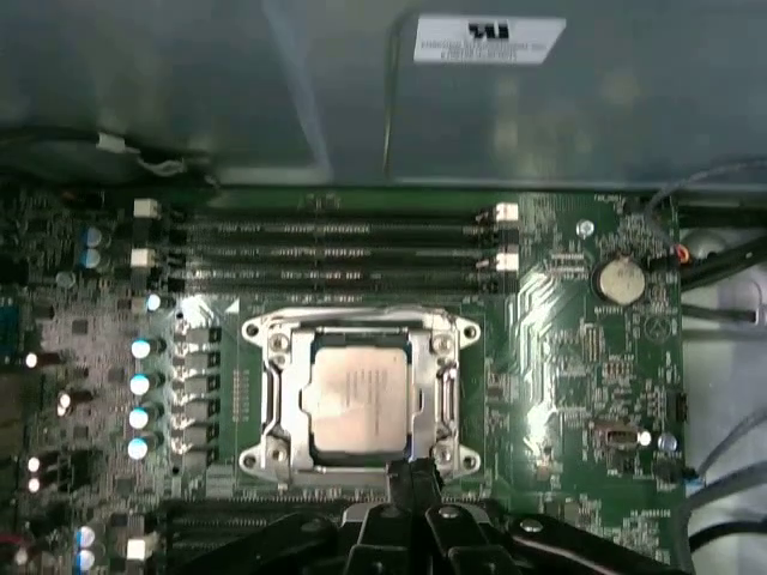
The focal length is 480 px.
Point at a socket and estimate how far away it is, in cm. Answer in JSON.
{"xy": [361, 401], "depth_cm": 19.7}
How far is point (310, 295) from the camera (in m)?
0.21
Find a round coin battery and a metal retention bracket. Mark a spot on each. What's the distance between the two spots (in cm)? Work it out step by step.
Round coin battery: at (620, 282), depth ≈ 20.5 cm
Metal retention bracket: at (270, 397), depth ≈ 20.1 cm
Offset across the image ≈ 15.8 cm
Depth offset = 20.5 - 20.1 = 0.4 cm
Total distance = √(offset across the image² + depth offset²) = √(15.8² + 0.4²) = 15.8 cm
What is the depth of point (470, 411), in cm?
20.6
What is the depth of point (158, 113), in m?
0.15
